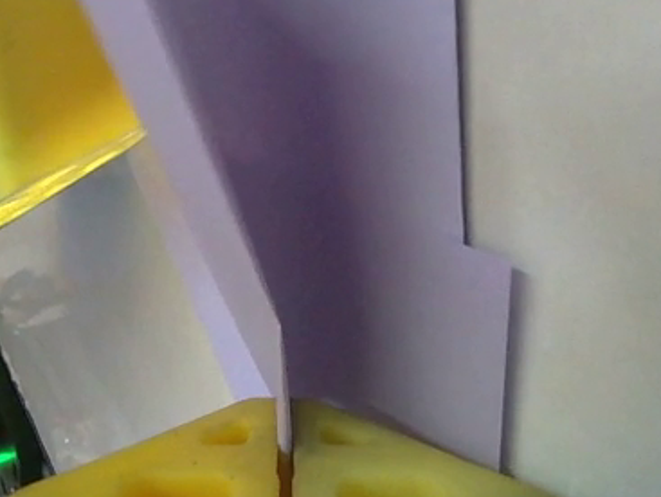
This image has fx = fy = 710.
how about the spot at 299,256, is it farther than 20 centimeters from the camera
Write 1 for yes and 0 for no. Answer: 0
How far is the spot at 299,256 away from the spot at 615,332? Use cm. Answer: Approximately 4.9 centimeters
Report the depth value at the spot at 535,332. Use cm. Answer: Approximately 7.2 centimeters
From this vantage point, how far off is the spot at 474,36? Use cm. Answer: Approximately 7.0 centimeters
